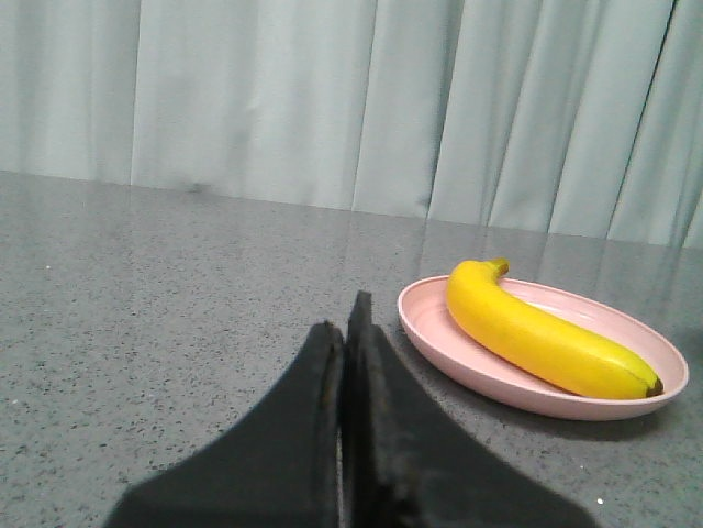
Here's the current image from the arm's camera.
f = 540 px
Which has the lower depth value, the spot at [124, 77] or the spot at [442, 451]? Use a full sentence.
In the comparison between the spot at [124, 77] and the spot at [442, 451], the closer to the camera is the spot at [442, 451].
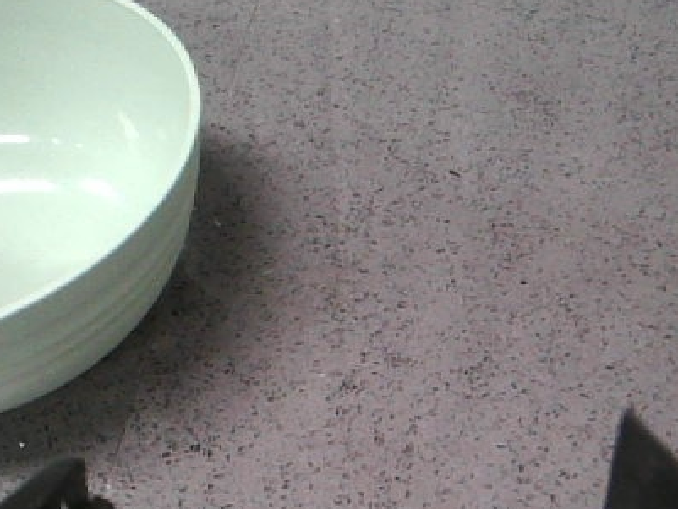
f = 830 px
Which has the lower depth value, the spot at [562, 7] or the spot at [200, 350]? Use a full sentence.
In the comparison between the spot at [562, 7] and the spot at [200, 350], the closer to the camera is the spot at [200, 350].
